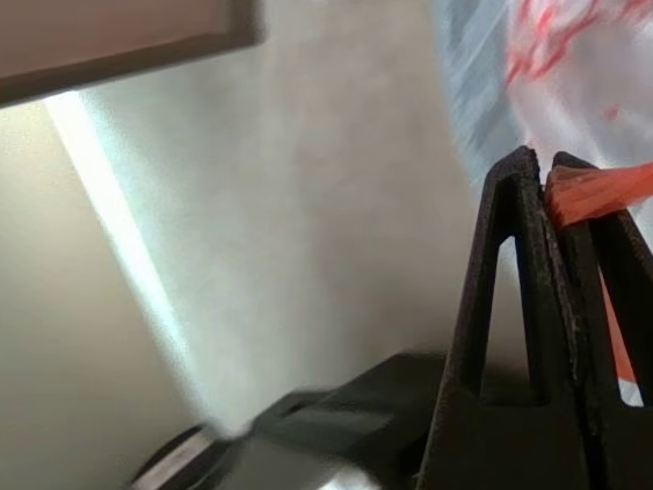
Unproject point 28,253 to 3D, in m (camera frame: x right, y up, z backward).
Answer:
(-0.417, -0.010, -1.190)

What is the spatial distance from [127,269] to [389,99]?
2.347 feet

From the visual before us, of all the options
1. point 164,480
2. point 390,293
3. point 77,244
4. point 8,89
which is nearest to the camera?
point 164,480

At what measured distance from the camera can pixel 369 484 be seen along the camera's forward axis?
0.455 meters

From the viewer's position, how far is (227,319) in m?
1.080

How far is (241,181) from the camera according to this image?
918 millimetres

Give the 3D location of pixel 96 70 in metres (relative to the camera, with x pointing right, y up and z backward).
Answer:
(-0.194, 0.152, -0.696)

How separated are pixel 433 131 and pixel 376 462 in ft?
0.998

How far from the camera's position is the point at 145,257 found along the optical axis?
120.4 cm

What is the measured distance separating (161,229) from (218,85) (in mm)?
313

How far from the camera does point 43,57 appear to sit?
2.201 feet

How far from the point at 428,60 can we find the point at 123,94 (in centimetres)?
55.5

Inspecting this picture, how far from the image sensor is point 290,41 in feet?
2.457

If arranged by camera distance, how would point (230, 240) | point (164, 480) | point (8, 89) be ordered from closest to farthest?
1. point (164, 480)
2. point (8, 89)
3. point (230, 240)

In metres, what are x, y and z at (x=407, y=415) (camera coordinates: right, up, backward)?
(0.053, -0.110, -0.492)

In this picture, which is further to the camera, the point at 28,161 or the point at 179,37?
the point at 28,161

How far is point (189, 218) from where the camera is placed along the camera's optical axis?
3.456 ft

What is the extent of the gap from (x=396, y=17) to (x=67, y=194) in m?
0.716

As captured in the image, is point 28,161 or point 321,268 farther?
point 28,161

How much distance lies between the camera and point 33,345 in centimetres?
123.7

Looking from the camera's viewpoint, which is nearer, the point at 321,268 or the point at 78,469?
the point at 321,268

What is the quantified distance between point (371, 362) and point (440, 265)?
0.644 ft

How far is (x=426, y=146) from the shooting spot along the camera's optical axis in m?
0.663
